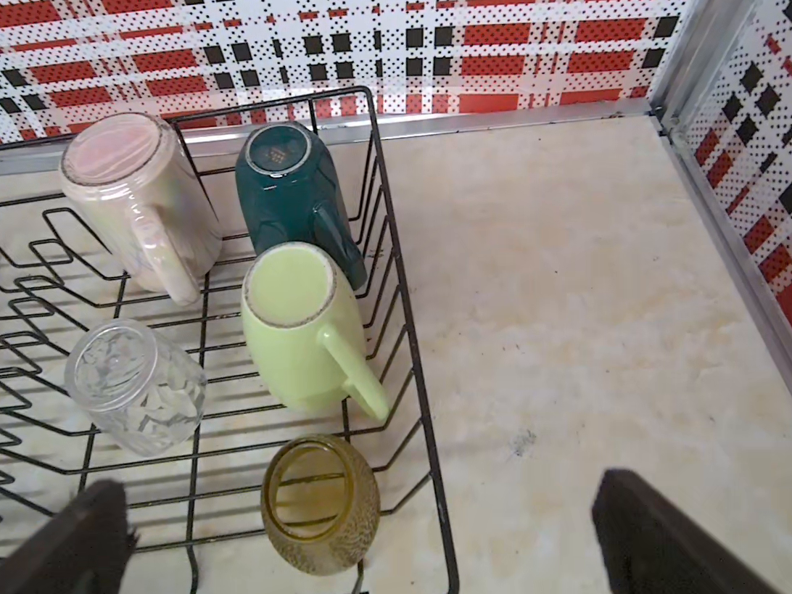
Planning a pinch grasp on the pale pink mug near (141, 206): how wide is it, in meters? I'd put it at 0.084 meters.
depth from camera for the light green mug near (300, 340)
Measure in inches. It's 11.2 inches away.
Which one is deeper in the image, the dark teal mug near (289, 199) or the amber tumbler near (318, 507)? The dark teal mug is further.
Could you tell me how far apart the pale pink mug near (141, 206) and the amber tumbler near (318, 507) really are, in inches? Somewhere around 8.6 inches.
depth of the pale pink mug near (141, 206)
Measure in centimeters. I'd say 34.0 centimeters.
